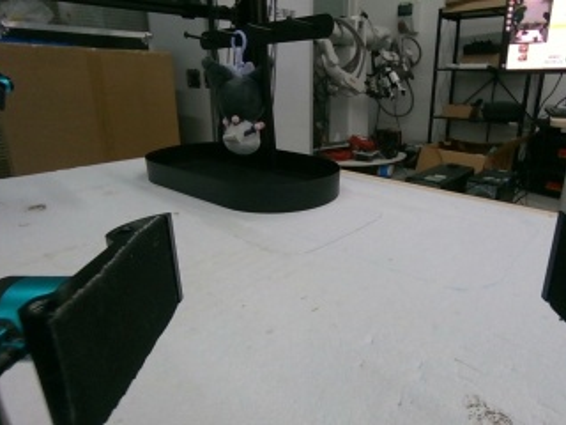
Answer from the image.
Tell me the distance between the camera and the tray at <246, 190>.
From where the picture was taken, the tray at <246, 190> is about 397 mm away.

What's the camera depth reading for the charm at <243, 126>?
Measured from the camera, the charm at <243, 126> is 510 mm away.

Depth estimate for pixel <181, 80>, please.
The camera depth at pixel <181, 80> is 2449 mm.

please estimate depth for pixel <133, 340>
Pixel <133, 340> has a depth from the camera of 77 mm.

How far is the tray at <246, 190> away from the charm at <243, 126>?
From the tray at <246, 190> to the charm at <243, 126> it is 145 mm.

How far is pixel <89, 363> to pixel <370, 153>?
A straight line from pixel <89, 363> to pixel <370, 153> would be 3135 mm long.

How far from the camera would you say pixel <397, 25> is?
Pixel <397, 25> appears at a camera distance of 3113 mm.

